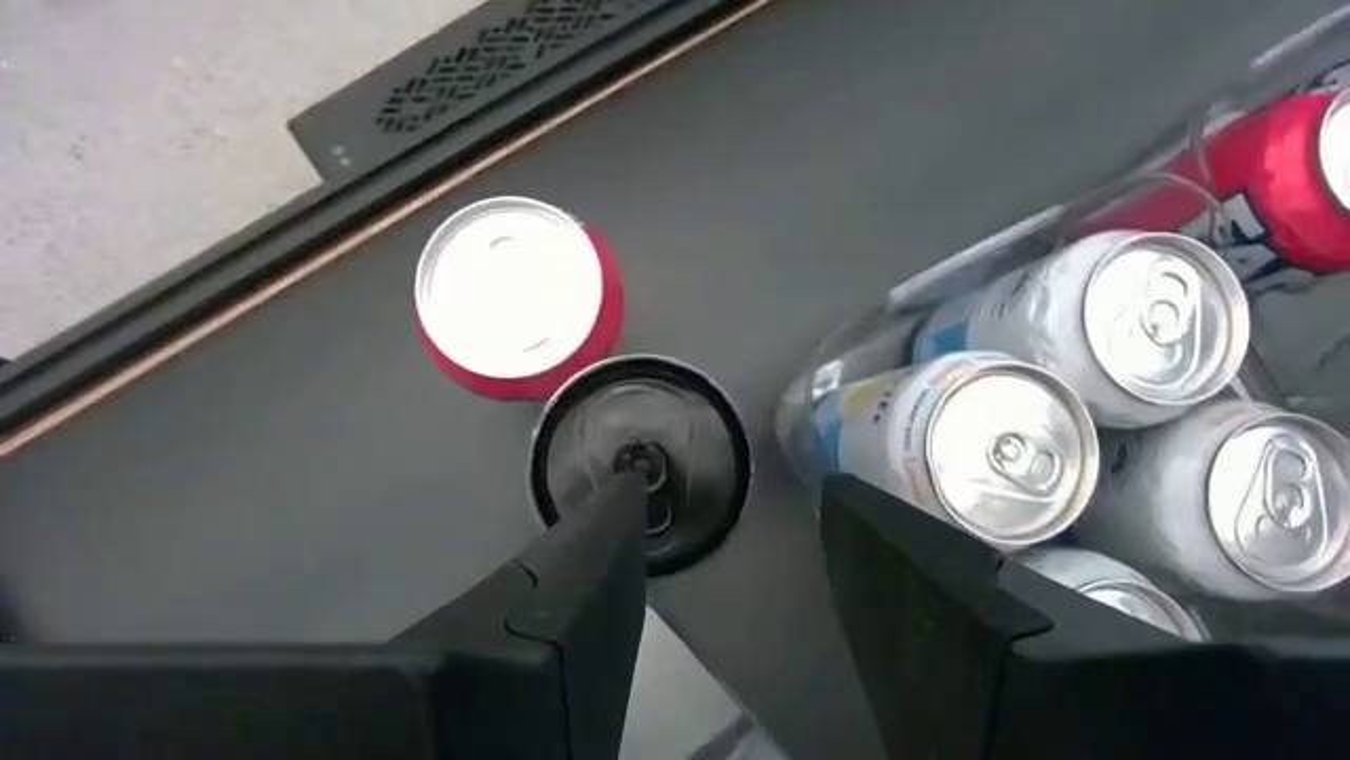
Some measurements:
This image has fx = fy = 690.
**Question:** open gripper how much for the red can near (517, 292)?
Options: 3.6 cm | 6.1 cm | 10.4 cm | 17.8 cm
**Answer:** 6.1 cm

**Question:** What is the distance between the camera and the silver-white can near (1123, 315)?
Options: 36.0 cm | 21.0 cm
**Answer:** 21.0 cm

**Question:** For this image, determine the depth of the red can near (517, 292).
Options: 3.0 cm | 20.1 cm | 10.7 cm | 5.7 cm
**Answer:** 20.1 cm

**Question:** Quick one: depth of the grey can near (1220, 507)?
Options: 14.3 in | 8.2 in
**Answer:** 8.2 in

